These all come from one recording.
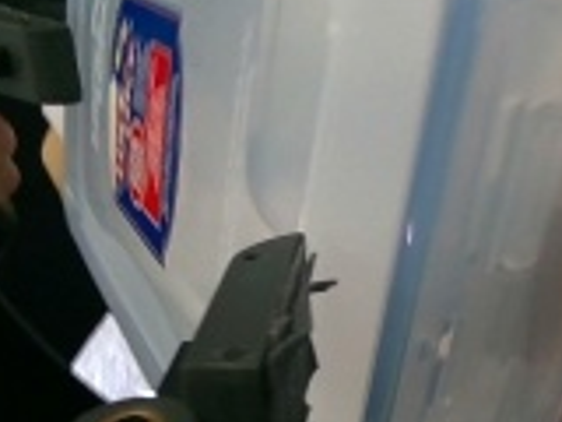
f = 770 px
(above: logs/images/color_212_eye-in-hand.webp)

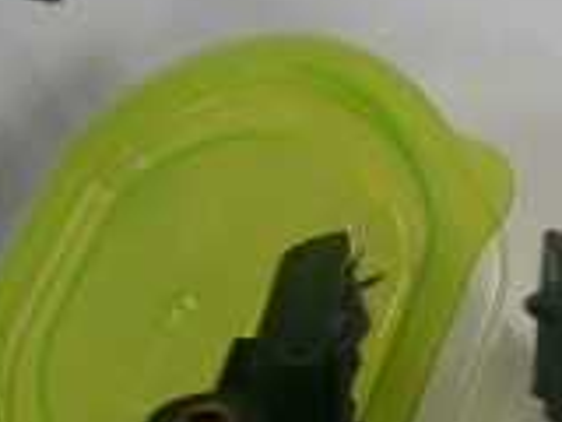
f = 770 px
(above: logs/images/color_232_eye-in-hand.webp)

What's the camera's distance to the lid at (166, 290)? It's 13.7 centimeters away.
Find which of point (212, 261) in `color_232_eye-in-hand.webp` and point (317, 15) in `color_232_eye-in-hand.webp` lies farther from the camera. I'd go with point (317, 15) in `color_232_eye-in-hand.webp`.
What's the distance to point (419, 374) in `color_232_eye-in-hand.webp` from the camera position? Estimated at 8.0 centimeters.
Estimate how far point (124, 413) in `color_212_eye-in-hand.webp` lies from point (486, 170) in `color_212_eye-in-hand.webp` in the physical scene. Approximately 4.6 centimeters.
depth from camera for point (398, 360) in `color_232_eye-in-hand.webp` It's about 8.1 centimeters away.
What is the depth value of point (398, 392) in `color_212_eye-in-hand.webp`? Roughly 8.8 centimeters from the viewpoint.
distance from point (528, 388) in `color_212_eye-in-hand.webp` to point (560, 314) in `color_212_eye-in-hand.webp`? My estimate is 1.1 centimeters.
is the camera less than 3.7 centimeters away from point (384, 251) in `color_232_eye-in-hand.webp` nope
